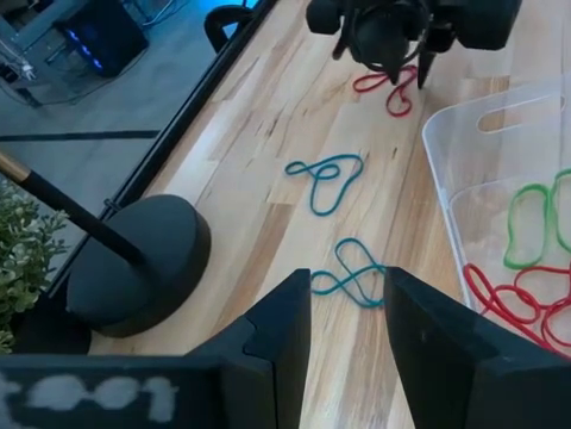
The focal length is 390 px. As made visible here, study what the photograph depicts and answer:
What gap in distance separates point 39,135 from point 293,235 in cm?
321.9

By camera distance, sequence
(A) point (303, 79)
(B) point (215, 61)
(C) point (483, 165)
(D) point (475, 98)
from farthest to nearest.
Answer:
(B) point (215, 61), (A) point (303, 79), (D) point (475, 98), (C) point (483, 165)

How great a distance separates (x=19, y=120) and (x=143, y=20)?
130.6 cm

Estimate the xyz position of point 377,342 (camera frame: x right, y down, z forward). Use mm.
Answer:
(65, 90, 267)

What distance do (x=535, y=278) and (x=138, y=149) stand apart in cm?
228.5

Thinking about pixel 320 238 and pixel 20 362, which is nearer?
pixel 20 362

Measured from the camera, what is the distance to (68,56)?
10.340 ft

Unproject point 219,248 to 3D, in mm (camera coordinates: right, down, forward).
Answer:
(-64, 34, 386)

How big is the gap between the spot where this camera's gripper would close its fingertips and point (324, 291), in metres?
0.20

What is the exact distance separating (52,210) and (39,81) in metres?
3.38

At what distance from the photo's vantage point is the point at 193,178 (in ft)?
1.56

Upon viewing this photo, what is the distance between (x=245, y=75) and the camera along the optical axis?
22.92 inches

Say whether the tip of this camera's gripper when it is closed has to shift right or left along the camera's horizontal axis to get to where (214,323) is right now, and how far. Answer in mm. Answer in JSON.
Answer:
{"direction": "left", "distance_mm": 79}

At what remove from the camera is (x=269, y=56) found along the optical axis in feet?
1.94

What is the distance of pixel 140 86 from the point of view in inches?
110.12

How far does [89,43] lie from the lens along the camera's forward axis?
287.4cm

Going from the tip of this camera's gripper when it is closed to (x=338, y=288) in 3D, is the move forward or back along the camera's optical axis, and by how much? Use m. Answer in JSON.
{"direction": "forward", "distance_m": 0.197}

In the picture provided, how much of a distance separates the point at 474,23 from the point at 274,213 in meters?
0.24

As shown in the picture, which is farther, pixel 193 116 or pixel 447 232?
pixel 193 116

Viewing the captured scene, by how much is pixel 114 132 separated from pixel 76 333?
240.0 centimetres

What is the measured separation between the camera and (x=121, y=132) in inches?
97.34

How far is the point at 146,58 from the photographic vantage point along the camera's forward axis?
3.08 meters

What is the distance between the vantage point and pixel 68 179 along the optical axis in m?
2.36

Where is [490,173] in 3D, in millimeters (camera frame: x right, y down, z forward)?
(172, -35, 310)

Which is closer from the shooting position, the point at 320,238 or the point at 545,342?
the point at 545,342

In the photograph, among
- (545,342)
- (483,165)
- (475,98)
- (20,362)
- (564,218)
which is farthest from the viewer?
(475,98)

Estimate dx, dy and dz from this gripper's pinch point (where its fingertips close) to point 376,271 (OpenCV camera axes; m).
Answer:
(0.054, 0.025, 0.193)
